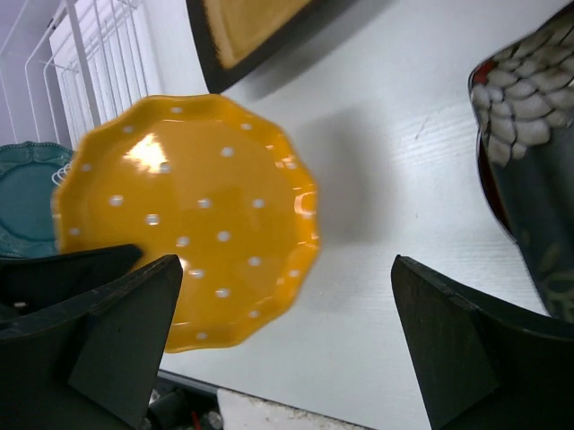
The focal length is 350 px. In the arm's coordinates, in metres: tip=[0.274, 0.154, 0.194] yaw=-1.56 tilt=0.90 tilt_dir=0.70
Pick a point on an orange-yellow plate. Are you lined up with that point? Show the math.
Orange-yellow plate: at (192, 178)
Spot straight below the gripper: (434, 200)
Gap right in the picture ≈ -0.137 m
Gap up in the picture ≈ 0.022 m
Picture right, in the arm's axes = (cos(yaw), sin(yaw)) = (cos(-1.56), sin(-1.56)) = (0.011, -1.000)
Picture up, in the arm's axes = (-sin(yaw), cos(yaw)) = (1.000, 0.011)
Move = gap right · picture right + gap up · picture up = -0.137 · (0.011, -1.000) + 0.022 · (1.000, 0.011) = (0.020, 0.137) m
Goal = tip + move = (0.274, 0.154) + (0.020, 0.137) = (0.294, 0.291) m
Length of the move = √(0.020² + 0.137²) = 0.138 m
Lined up (within 0.02 m)? 0.138 ≥ 0.02, so no
